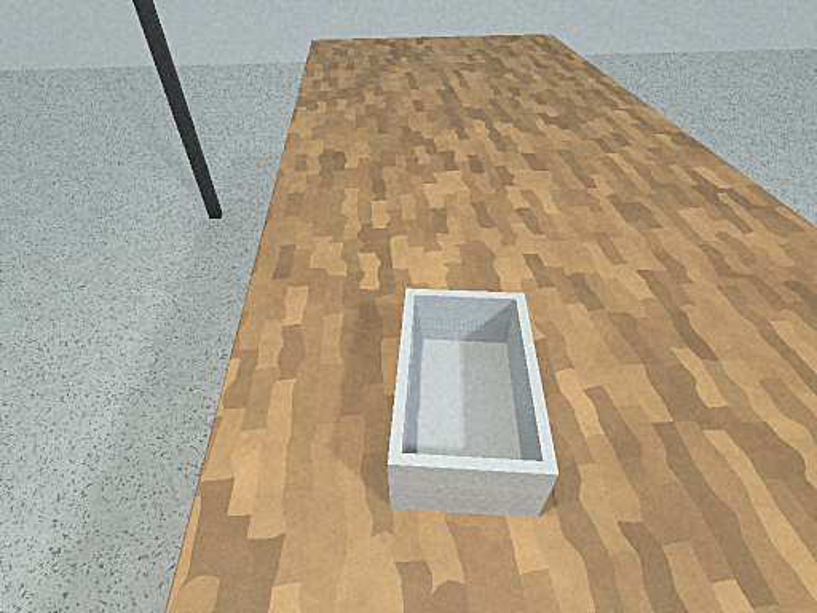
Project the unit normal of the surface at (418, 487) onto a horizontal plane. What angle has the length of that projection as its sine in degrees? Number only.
90
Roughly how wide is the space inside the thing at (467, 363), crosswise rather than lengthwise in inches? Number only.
3.0
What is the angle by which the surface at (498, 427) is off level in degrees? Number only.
0
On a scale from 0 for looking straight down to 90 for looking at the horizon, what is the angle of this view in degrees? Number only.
47
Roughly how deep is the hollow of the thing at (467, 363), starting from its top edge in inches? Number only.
2.0
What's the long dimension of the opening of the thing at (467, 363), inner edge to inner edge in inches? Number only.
5.2
